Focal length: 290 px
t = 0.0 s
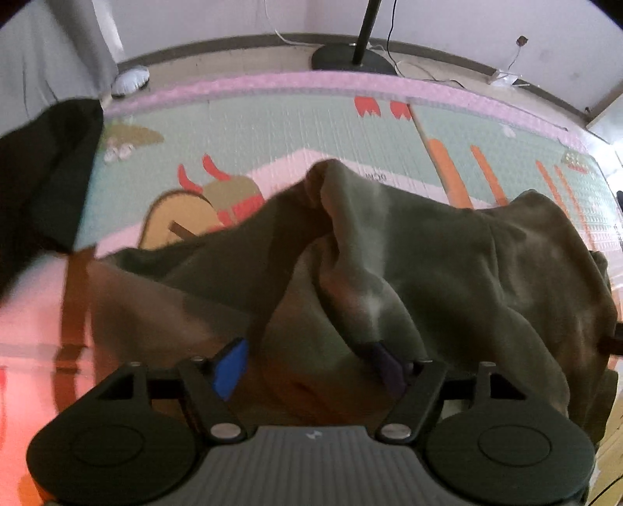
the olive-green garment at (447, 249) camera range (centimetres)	19.0
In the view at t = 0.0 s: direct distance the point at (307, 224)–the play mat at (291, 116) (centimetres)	14.9
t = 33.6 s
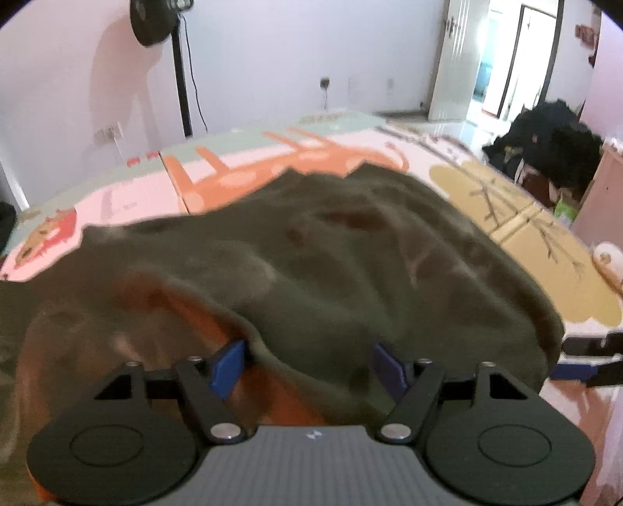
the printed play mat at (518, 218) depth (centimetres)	37.0
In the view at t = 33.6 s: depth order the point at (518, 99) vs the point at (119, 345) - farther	point at (518, 99)
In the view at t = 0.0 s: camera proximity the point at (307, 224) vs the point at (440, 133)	point at (307, 224)
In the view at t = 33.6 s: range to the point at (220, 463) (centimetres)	4.8
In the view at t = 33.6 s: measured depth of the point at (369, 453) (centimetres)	5.2
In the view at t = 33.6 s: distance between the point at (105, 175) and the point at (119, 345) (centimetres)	48.0
